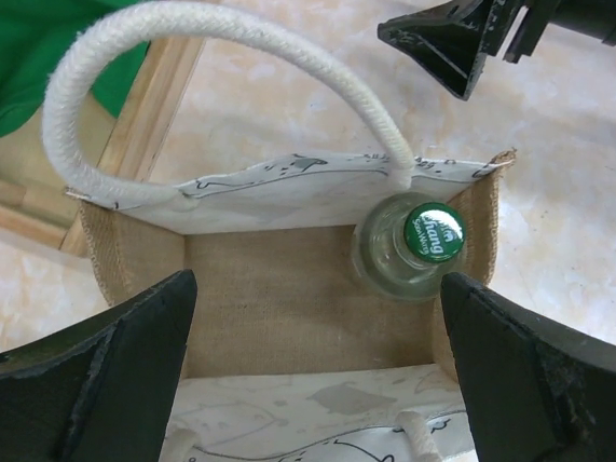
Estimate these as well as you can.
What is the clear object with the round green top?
It is a bottle with a green cap.
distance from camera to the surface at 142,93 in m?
0.322 meters
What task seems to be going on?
The gripper seems to be putting a bottle into a paper bag or taking it out.
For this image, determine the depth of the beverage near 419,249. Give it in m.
0.179 meters
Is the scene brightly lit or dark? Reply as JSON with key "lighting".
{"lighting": "bright"}
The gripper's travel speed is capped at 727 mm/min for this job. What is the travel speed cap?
The travel speed is capped at 727 mm/min.
